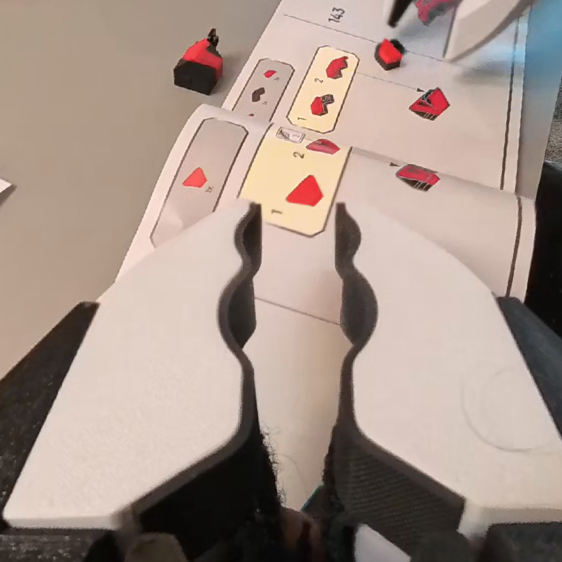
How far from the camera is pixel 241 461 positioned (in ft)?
0.24

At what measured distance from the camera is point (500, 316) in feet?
0.29

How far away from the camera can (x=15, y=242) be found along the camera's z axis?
195 mm

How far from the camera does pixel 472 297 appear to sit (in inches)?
3.71

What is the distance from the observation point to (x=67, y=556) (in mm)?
63

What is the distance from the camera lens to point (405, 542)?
0.244ft

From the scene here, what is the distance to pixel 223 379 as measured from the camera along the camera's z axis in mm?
82

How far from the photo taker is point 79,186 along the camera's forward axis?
0.686ft

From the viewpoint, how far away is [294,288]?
0.587 ft
